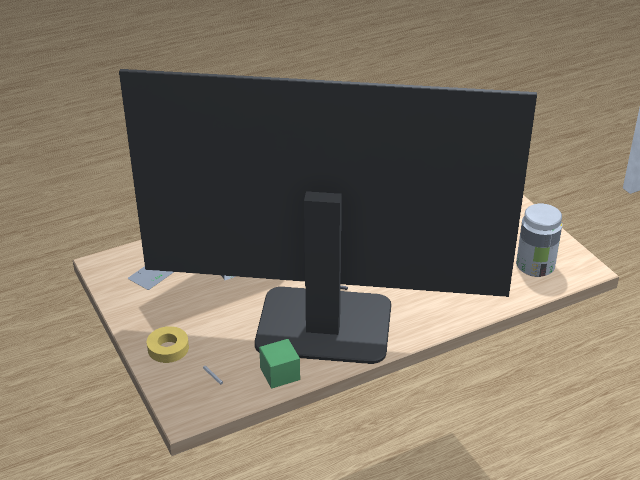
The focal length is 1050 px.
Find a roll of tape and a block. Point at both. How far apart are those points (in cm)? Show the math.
Roll of tape: pixel (169, 351), depth ≈ 170.8 cm
Block: pixel (279, 363), depth ≈ 164.2 cm
Offset across the image ≈ 18.2 cm
Depth offset = 170.8 − 164.2 = 6.6 cm
Straight-line distance = √(offset across the image² + depth offset²) = √(18.2² + 6.6²) = 19.4 cm
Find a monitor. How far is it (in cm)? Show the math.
Pixel: (328, 193)
Edges: (137, 210), (517, 231)
Apparent span = √((517 − 137)² + (231 − 210)²) = 381 px
True span ≈ 59.9 cm
Distance from the camera = focal length × true span ÷ apparent span = 1050 × 59.9 ÷ 381 = 165.1 cm
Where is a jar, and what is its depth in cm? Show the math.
Pixel: (539, 240)
Edges: (534, 276), (544, 204)
Apparent span = √((544 − 534)² + (276 − 204)²) = 73 px
True span ≈ 13.1 cm
Distance from the camera = focal length × true span ÷ apparent span = 1050 × 13.1 ÷ 73 = 188.4 cm
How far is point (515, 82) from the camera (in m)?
4.24
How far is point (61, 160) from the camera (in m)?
3.79
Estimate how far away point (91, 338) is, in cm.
304.3
